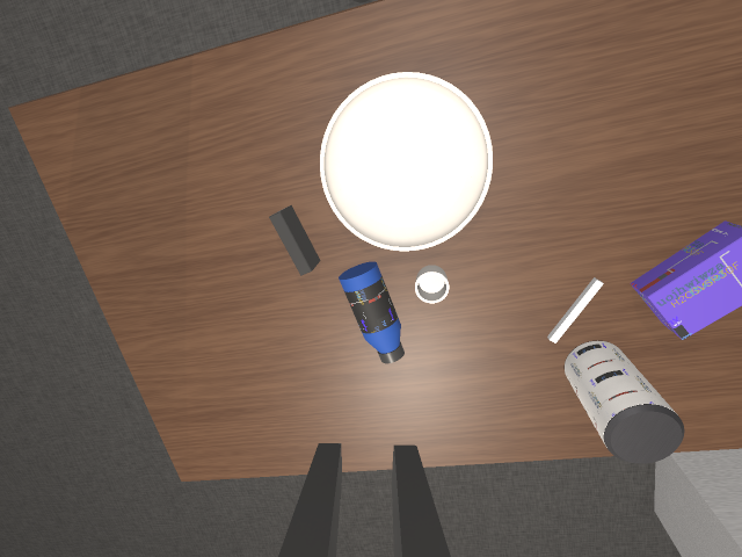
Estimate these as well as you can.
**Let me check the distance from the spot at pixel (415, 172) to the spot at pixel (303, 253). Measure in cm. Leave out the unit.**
15

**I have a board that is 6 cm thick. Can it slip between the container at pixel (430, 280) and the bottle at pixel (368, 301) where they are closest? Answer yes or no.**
no

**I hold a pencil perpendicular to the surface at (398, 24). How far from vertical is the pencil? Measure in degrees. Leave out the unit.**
0

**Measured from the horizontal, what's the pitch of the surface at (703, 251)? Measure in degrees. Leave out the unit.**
90

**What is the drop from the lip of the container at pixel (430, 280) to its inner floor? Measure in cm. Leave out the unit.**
2

